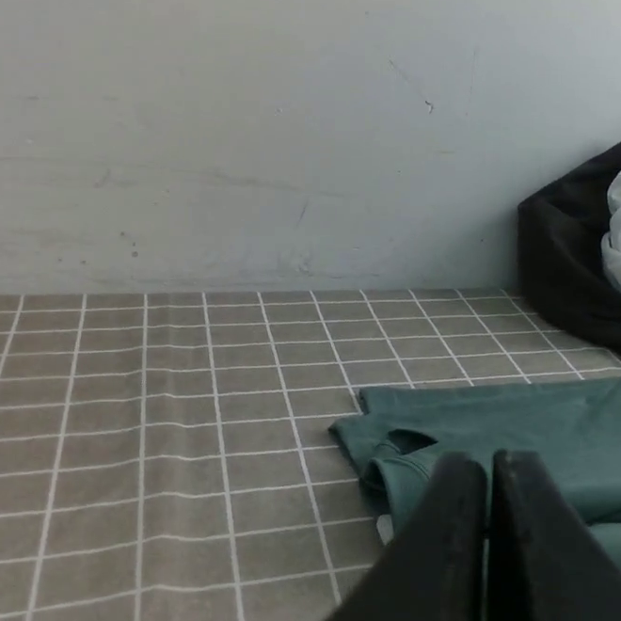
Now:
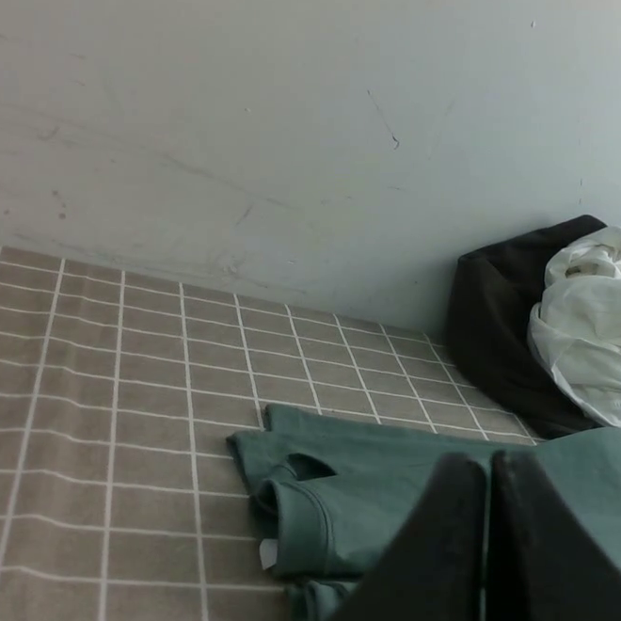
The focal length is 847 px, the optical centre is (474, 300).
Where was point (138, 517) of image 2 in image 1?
[259, 519]
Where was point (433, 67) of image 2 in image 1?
[448, 21]
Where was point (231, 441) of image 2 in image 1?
[333, 430]
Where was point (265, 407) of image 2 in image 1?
[359, 392]
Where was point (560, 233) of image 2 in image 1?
[615, 156]
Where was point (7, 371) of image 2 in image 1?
[114, 408]
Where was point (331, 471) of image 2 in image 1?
[432, 440]
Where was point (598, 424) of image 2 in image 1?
out of view
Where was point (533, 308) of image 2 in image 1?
[602, 238]
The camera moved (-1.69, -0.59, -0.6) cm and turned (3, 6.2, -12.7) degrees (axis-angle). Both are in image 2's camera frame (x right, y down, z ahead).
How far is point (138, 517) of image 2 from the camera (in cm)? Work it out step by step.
Same point in image 1: (259, 519)
Lens distortion: small
Corrected for the turn = (259, 519) rotated by (-3, -6.2, 12.7) degrees = (104, 510)
Parallax in x = 104 - 138 = -34 px
Pixels from centre = 104 - 474 = -370 px
Depth = (focal length * move right - pixels from centre * move ahead) / parallax = (847 * (-1.69) - (-370) * (-0.6)) / (-34) = (-1431.43 - 222) / (-34) = -1653.43 / (-34) = 48.6 cm
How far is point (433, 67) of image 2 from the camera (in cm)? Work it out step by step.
Same point in image 1: (448, 21)
Lens distortion: small
Corrected for the turn = (448, 21) rotated by (-3, -6.2, 12.7) degrees = (414, 59)
Parallax in x = 414 - 433 = -19 px
Pixels from centre = 414 - 474 = -60 px
Depth = (focal length * move right - pixels from centre * move ahead) / parallax = (847 * (-1.69) - (-60) * (-0.6)) / (-19) = (-1431.43 - 36) / (-19) = -1467.43 / (-19) = 77.2 cm
